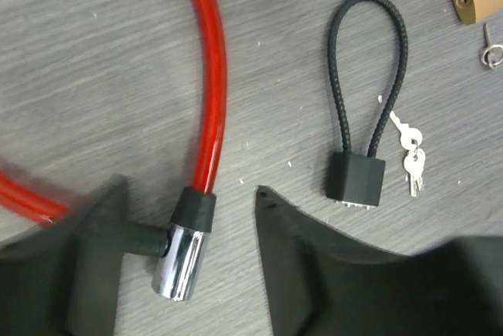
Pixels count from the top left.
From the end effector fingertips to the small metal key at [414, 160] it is 18.1 centimetres.
